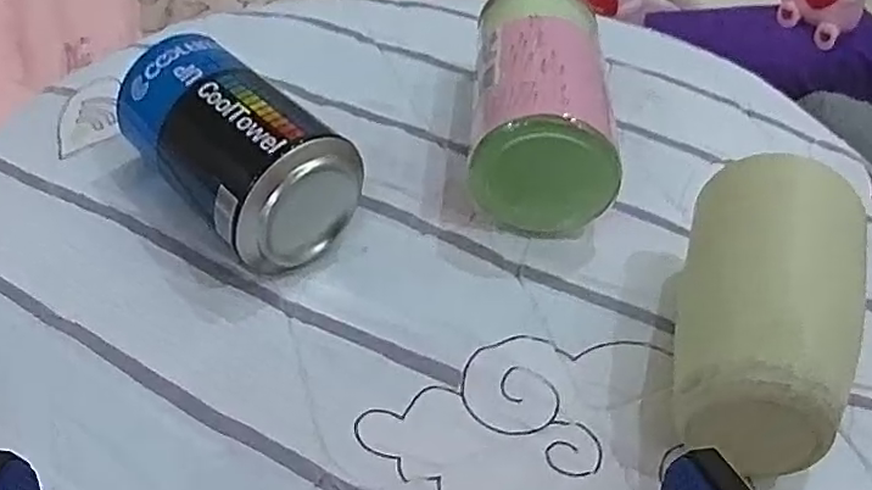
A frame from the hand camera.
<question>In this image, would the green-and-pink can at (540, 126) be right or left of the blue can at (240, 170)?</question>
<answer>Right</answer>
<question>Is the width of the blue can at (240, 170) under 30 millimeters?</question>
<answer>No</answer>
